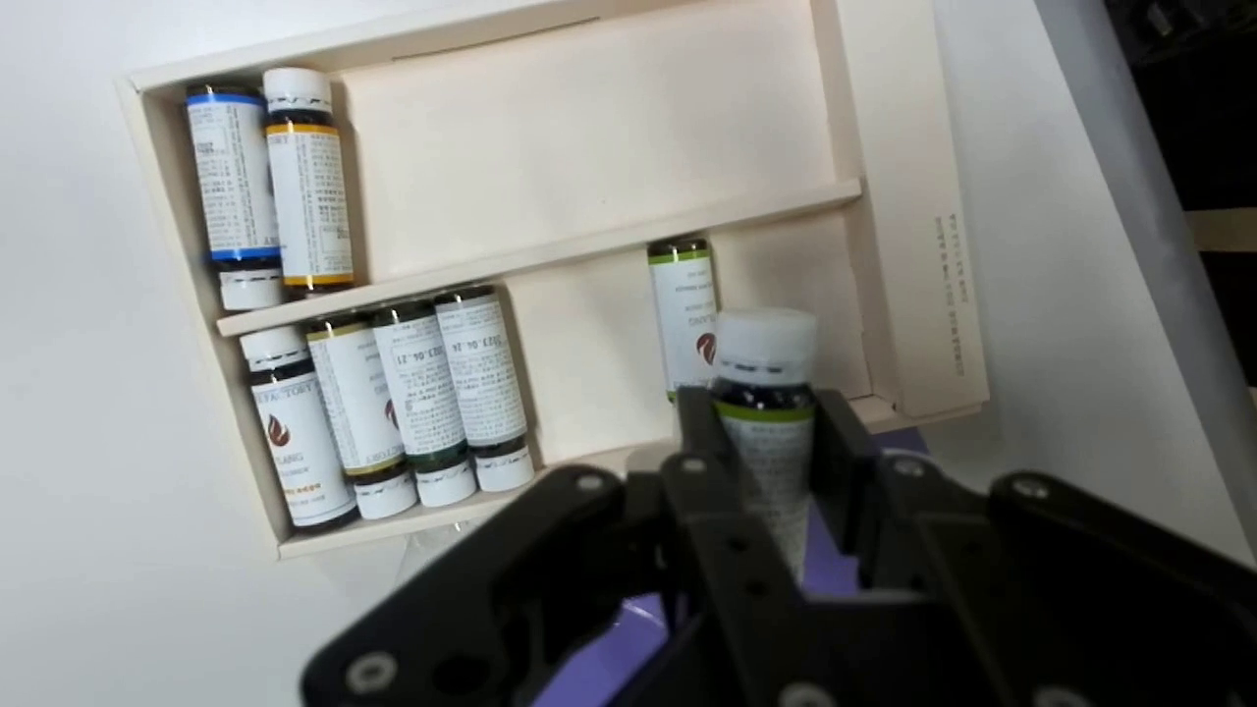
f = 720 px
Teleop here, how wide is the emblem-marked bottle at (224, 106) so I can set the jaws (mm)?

24 millimetres

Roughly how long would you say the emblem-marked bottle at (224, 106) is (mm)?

79 millimetres

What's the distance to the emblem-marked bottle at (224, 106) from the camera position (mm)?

253 millimetres

